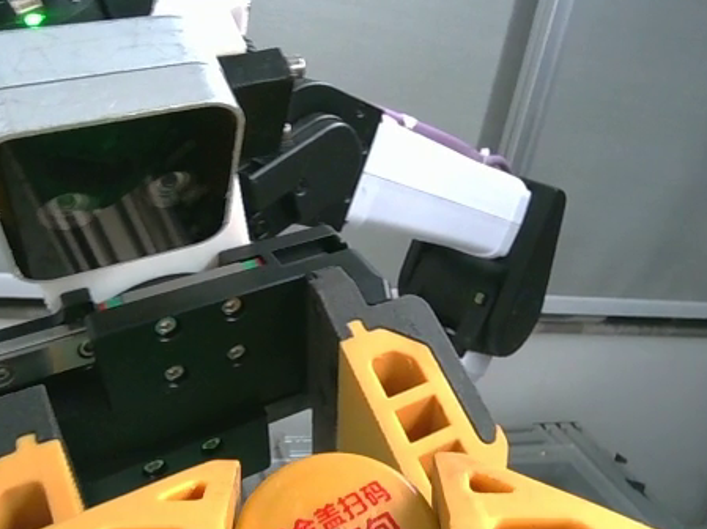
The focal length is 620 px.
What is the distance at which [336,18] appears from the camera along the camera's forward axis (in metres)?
0.681

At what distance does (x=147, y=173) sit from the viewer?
0.372ft

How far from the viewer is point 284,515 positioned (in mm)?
82

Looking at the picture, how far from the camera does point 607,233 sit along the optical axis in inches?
35.35

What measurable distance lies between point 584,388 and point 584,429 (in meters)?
0.090

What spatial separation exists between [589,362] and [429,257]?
673 mm

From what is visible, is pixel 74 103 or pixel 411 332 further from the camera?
pixel 411 332

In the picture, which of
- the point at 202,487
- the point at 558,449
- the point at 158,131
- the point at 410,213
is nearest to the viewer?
the point at 202,487

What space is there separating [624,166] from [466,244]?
570mm

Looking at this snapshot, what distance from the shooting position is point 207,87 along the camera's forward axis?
0.104 m

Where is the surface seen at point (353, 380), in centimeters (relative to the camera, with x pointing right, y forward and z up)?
(0.0, 13.4, -2.5)

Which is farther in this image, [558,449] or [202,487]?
[558,449]

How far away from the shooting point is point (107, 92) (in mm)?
98

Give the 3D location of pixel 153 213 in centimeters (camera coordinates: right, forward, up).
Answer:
(-4.0, 12.4, 1.0)

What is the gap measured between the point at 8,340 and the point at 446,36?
682 millimetres

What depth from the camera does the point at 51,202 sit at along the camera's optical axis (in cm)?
10.9

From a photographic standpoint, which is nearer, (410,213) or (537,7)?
(410,213)

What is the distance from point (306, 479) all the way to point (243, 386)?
0.079 m

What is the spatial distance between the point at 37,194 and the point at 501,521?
9.0 cm

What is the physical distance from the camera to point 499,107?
0.785 meters

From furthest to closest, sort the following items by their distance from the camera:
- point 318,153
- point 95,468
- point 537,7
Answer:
point 537,7 > point 318,153 > point 95,468

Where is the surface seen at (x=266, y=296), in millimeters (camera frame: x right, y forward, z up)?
(-21, 149, -8)

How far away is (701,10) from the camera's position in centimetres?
78.7
